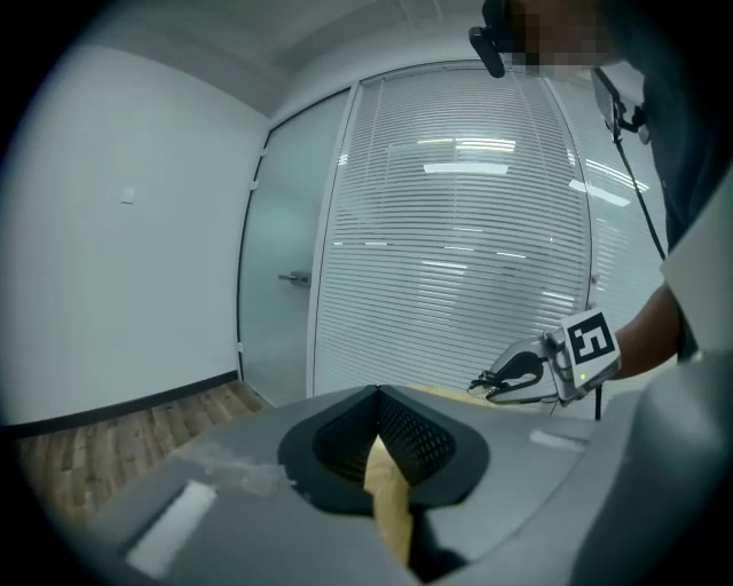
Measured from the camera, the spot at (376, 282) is seventy centimetres away.
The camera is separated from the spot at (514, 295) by forty-nine centimetres.
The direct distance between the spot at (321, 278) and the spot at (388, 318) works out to thirty-seven centimetres.
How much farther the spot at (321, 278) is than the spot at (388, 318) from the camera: twelve centimetres.
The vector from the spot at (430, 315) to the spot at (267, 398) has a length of one hundred thirty-eight centimetres.
